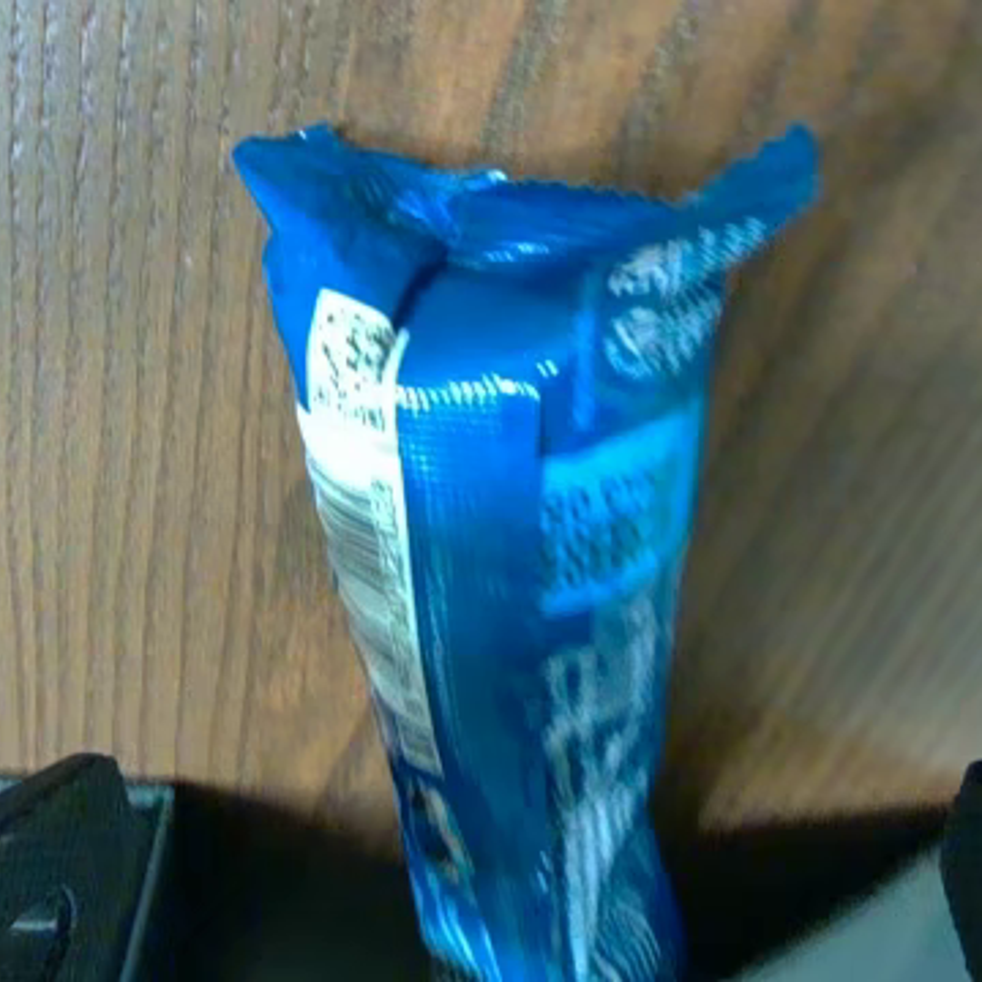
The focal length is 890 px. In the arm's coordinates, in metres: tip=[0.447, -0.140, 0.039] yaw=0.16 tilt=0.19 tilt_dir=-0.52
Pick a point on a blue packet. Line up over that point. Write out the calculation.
Blue packet: pixel (497, 304)
Going straight down, the gripper lands at: (512, 756)
Error right in the image ~ -0.001 m
Error up in the image ~ 0.052 m
Image right, in the arm's axes = (cos(yaw), sin(yaw)) = (cos(0.16), sin(0.16)) = (0.987, 0.159)
Image up, in the arm's axes = (-sin(yaw), cos(yaw)) = (-0.159, 0.987)
Move = error right * image right + error up * image up = -0.001 * (0.987, 0.159) + 0.052 * (-0.159, 0.987) = (-0.009, 0.051) m
New position = tip + move = (0.447, -0.140) + (-0.009, 0.051) = (0.438, -0.089) m
Distance to move = sqrt((-0.009)**2 + 0.051**2) = 0.052 m
Lined up before moving (within 0.02 m)? 0.052 >= 0.02, so no
